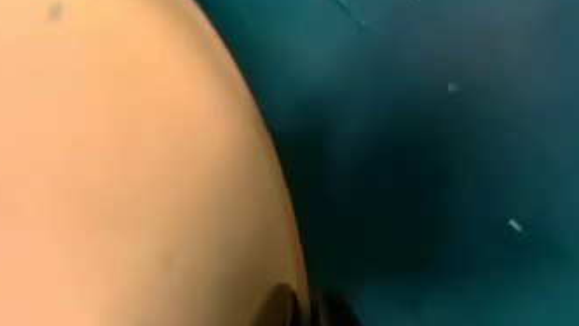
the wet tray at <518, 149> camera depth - 11.7 cm
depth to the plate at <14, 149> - 13.7 cm
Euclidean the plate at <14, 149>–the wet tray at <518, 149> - 11.5 cm
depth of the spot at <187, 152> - 12.6 cm
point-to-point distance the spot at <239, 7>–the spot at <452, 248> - 7.1 cm
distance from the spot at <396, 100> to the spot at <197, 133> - 4.4 cm
